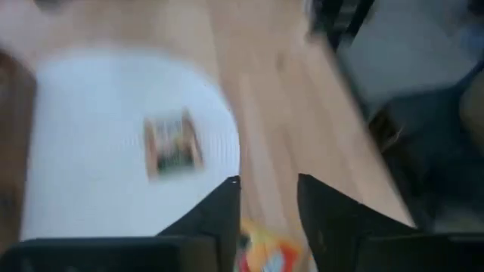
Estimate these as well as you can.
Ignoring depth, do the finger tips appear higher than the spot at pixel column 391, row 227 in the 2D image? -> yes
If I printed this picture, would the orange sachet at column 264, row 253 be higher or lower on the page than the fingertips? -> lower
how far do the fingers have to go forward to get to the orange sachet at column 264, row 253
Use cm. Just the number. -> 9.2
